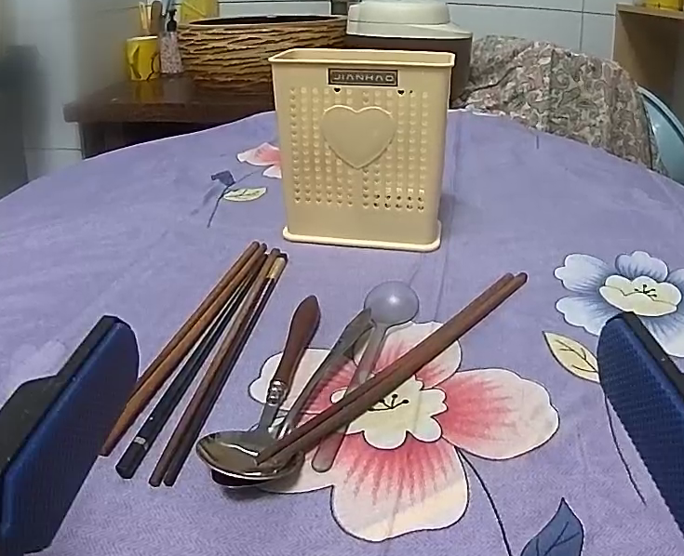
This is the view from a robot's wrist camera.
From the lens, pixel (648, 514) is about 22 cm away.
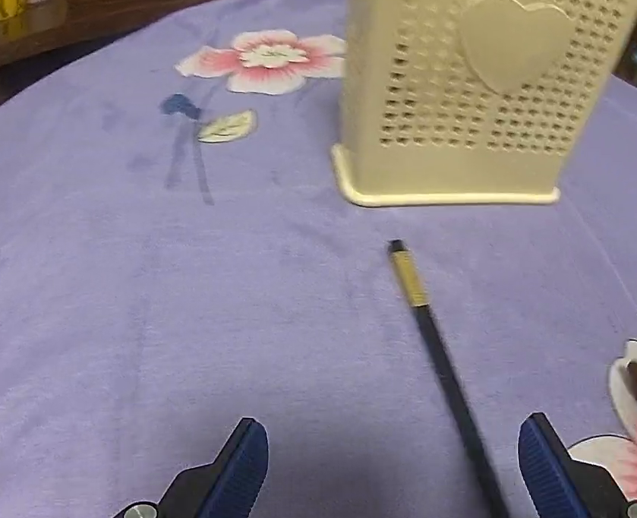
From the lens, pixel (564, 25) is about 17 cm away.
